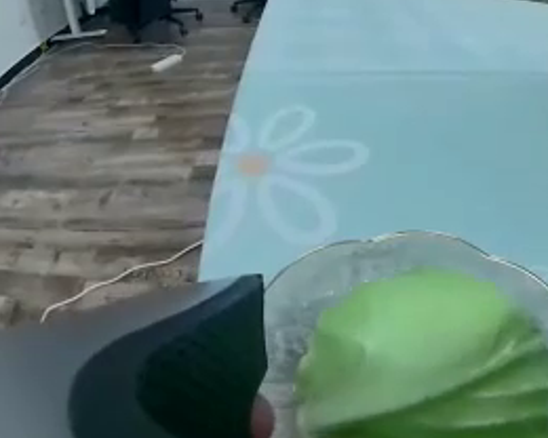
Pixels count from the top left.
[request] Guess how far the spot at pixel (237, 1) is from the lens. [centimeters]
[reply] approx. 273.2 cm
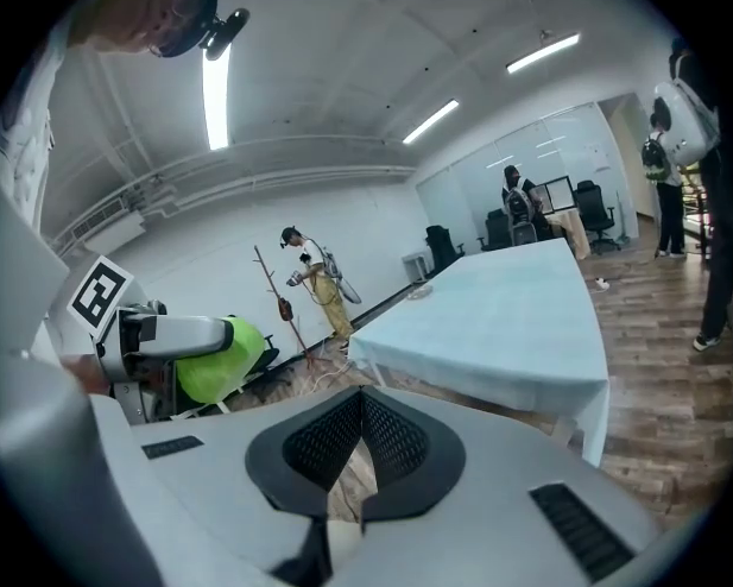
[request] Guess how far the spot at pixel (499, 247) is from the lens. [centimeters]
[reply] approx. 284.3 cm
